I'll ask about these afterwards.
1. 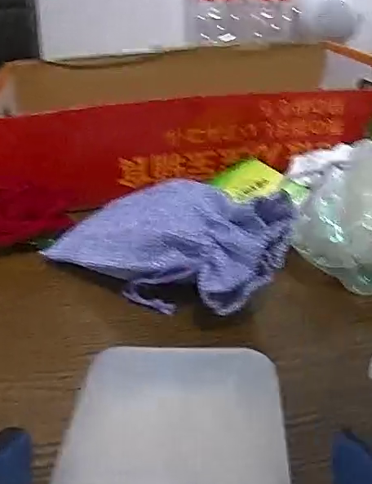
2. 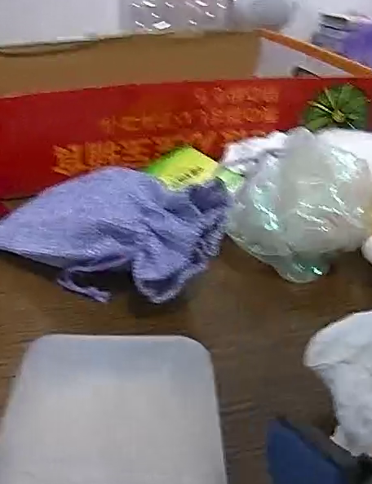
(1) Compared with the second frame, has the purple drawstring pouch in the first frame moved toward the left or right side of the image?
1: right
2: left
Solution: 1: right
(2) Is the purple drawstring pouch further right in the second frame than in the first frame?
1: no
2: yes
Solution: 1: no
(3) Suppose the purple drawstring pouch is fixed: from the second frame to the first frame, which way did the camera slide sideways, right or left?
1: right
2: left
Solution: 2: left
